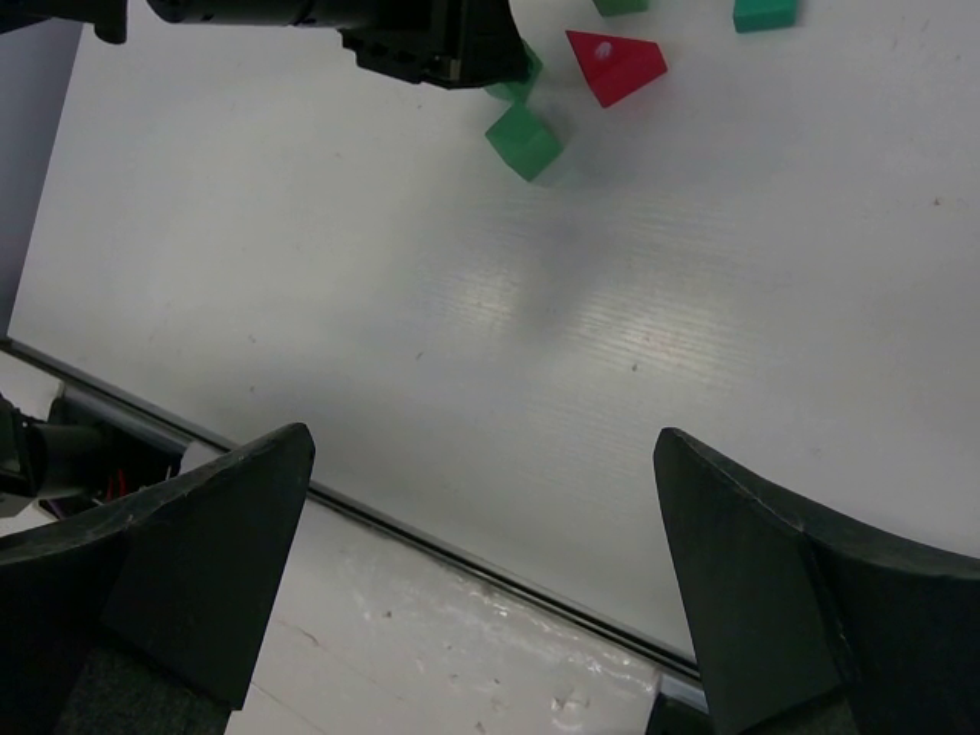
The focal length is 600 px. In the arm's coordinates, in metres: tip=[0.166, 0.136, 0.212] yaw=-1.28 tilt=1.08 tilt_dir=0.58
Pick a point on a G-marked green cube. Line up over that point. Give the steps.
G-marked green cube: at (518, 137)
Where the gripper would land: (671, 442)
Gap right in the image ≈ -0.075 m
Gap up in the image ≈ 0.177 m
Image right, in the arm's axes = (cos(yaw), sin(yaw)) = (cos(-1.28), sin(-1.28)) = (0.287, -0.958)
Image up, in the arm's axes = (-sin(yaw), cos(yaw)) = (0.958, 0.287)
Move = gap right · image right + gap up · image up = -0.075 · (0.287, -0.958) + 0.177 · (0.958, 0.287) = (0.148, 0.123) m
Goal = tip + move = (0.166, 0.136) + (0.148, 0.123) = (0.314, 0.259) m
Length of the move = √(0.148² + 0.123²) = 0.192 m
Lined up before the move (within 0.02 m)? 0.192 ≥ 0.02, so no
